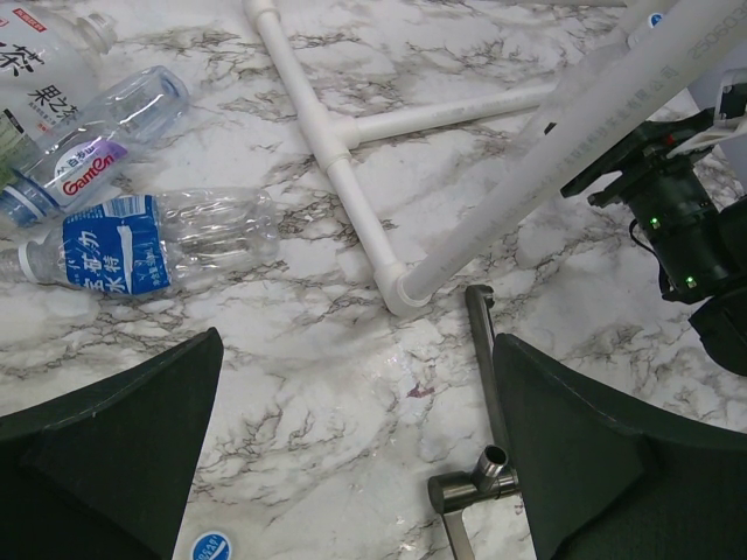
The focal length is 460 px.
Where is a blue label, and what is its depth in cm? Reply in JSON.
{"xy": [112, 244], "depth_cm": 35.5}
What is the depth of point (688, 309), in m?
0.552
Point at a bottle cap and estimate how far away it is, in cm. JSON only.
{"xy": [97, 26], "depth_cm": 40.3}
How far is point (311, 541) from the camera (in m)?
0.358
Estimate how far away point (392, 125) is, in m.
0.494
